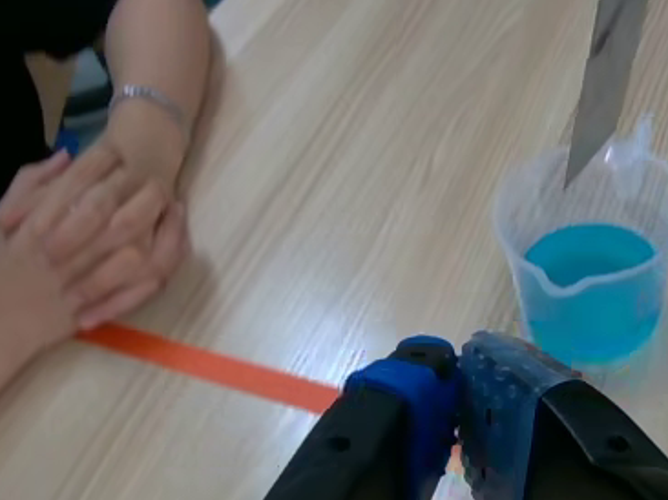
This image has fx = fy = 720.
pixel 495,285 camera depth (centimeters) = 43
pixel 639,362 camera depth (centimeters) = 37
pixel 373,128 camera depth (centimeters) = 56
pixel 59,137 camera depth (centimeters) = 74
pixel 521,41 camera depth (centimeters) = 59
